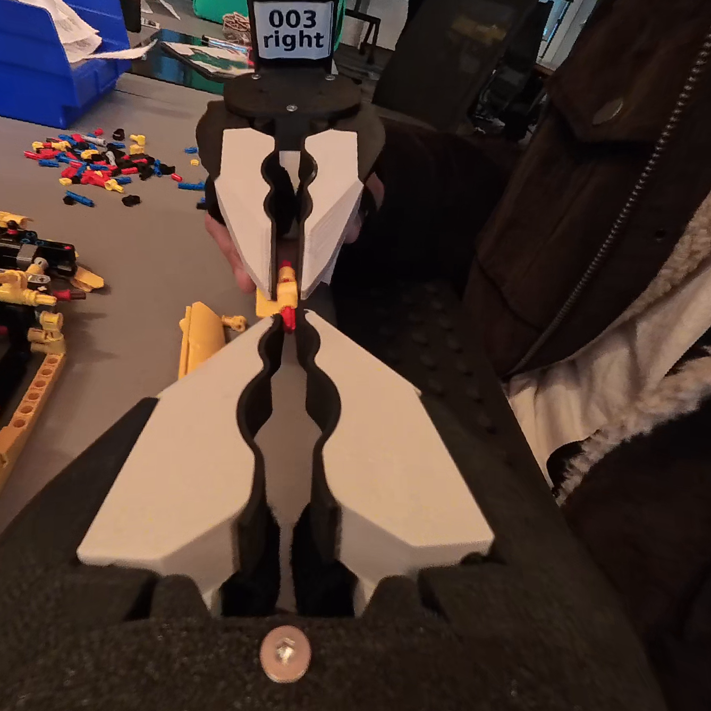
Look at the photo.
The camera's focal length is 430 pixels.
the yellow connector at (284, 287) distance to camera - 15.5 cm
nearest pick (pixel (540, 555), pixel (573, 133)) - Pixel (540, 555)
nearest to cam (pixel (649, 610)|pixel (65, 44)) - Pixel (649, 610)
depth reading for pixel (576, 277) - 25.7 cm
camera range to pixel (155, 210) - 34.4 cm
